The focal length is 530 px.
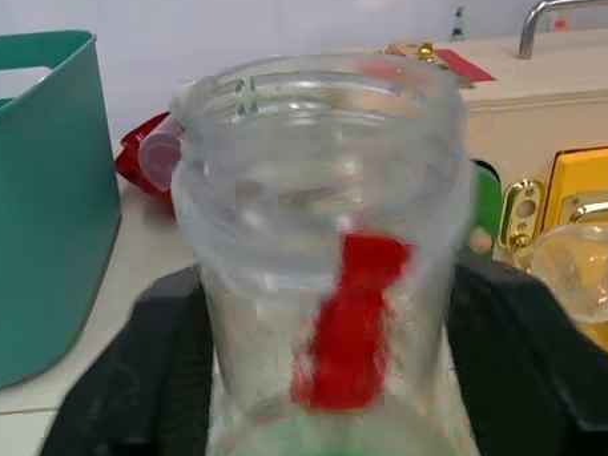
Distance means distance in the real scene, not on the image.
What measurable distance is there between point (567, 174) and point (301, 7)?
0.34m

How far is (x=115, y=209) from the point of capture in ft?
1.27

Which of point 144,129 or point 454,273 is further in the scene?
point 144,129

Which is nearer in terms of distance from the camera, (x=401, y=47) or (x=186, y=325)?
(x=186, y=325)

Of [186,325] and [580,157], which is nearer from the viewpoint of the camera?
[186,325]

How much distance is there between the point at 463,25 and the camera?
0.51 meters

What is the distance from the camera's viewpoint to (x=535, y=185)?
0.27 m

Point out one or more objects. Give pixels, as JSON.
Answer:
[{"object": "red strip", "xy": [346, 322]}]

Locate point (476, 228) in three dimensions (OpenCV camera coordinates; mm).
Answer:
(90, 0, 278)

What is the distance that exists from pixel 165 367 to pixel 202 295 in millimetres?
19

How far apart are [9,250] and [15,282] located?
1.8 cm

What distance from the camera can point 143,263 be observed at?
0.38 metres

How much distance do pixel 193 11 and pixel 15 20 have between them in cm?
17.7

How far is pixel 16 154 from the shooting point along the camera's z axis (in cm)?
22.3

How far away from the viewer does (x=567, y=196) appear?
0.27m

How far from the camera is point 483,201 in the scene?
0.895 feet

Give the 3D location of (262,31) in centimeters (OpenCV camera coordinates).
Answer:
(-4.2, -19.7, 52.2)

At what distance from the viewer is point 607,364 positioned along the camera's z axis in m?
0.06
